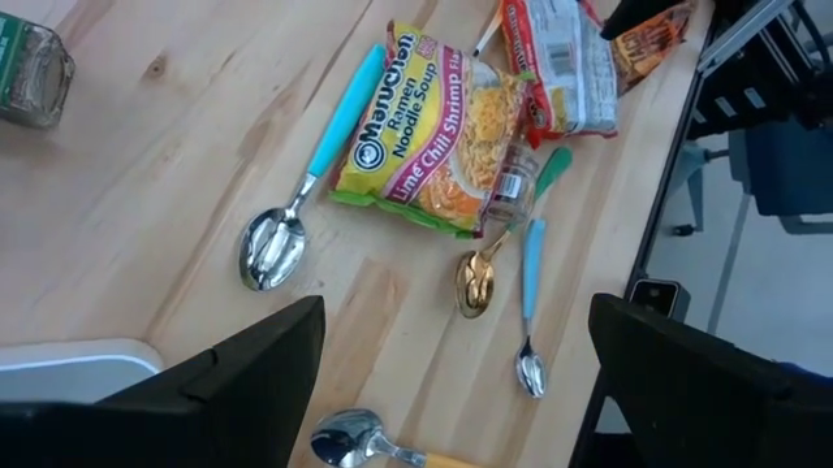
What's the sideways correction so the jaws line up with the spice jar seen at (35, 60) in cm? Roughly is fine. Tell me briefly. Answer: Close to 19 centimeters left.
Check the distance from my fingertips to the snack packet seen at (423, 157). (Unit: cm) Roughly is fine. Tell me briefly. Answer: The fingertips are 19 centimeters from the snack packet seen at (423, 157).
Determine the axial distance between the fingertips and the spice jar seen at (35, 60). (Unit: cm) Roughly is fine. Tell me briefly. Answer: Roughly 11 centimeters.
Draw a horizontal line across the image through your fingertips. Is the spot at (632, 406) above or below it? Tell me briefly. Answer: The spot at (632, 406) appears below the fingertips in the image.
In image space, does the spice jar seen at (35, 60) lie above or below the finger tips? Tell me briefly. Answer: In the photo, the spice jar seen at (35, 60) is above the finger tips.
